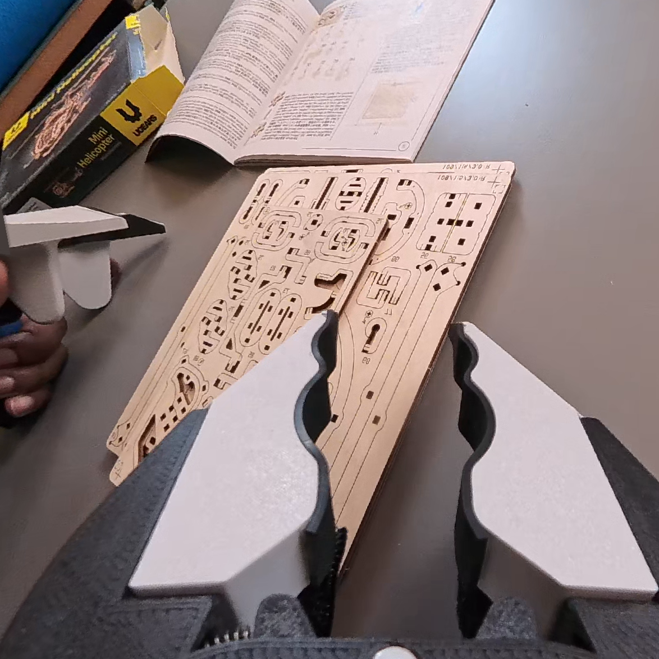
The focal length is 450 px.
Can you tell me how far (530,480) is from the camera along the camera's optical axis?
73 mm

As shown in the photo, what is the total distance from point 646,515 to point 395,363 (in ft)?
0.372

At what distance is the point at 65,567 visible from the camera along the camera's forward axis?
0.068 meters

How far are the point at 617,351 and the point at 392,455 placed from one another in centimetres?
8.5

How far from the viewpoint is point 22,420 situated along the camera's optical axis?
0.343 metres

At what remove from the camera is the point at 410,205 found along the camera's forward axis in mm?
211

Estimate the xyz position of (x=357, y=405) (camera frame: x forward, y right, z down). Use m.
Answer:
(0.175, 0.012, 0.031)

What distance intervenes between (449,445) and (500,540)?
9.4 cm

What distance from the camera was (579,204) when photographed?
6.70 inches

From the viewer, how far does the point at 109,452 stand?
0.269 metres

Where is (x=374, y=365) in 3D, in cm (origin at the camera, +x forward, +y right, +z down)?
(18.0, 2.0, 1.6)

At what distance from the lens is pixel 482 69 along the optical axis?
23.9cm

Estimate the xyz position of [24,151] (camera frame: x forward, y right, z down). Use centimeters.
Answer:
(50.7, -28.6, -16.7)

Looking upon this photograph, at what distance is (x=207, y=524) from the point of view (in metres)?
0.072

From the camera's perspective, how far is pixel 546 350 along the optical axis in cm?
15.1
